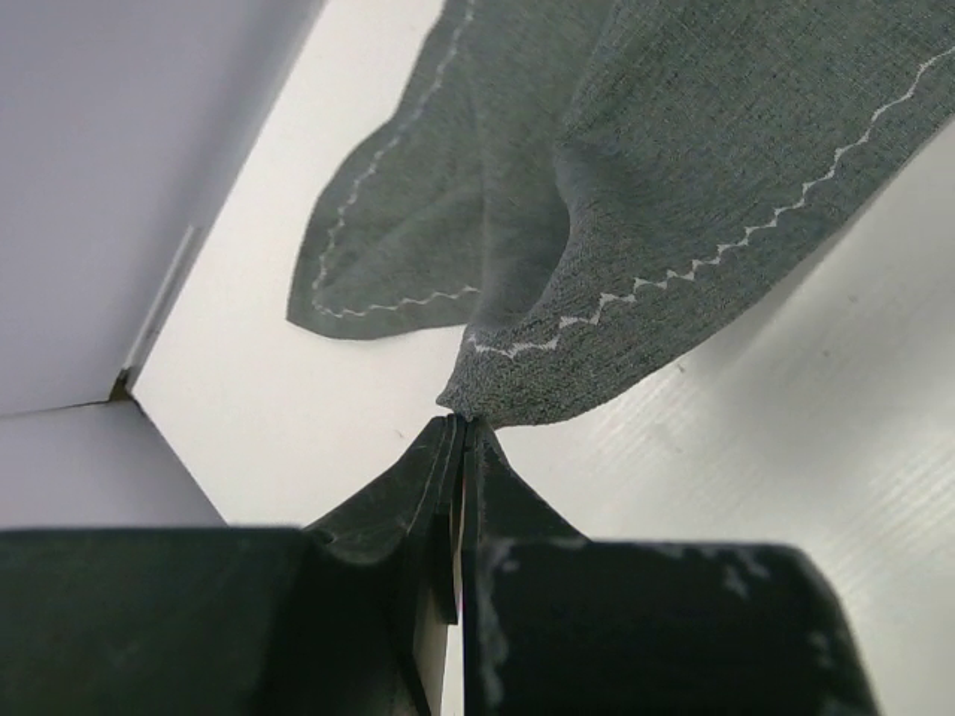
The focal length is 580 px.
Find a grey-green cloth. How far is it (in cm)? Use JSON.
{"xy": [594, 178], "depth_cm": 29.7}
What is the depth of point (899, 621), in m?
0.282
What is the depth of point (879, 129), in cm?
25.8
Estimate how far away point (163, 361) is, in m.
0.526
